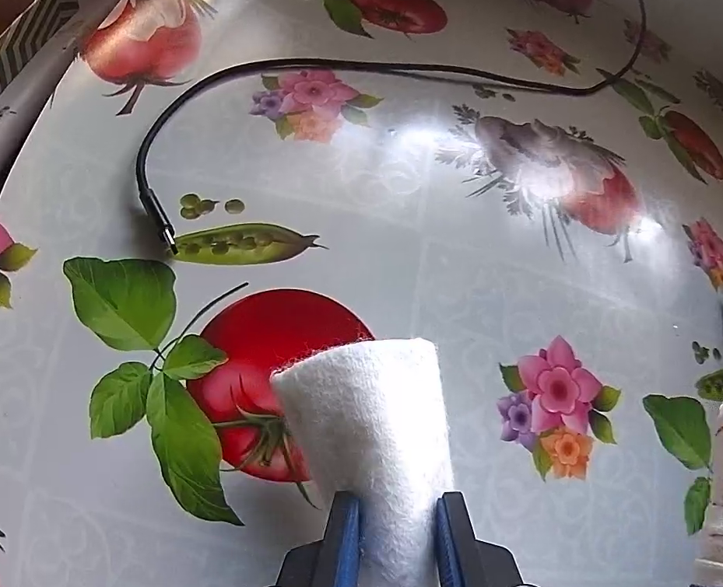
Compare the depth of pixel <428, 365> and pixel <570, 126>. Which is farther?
pixel <570, 126>
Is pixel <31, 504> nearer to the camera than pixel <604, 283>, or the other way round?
pixel <31, 504>
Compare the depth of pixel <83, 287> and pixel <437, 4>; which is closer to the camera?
pixel <83, 287>
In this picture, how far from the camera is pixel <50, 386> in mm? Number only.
141
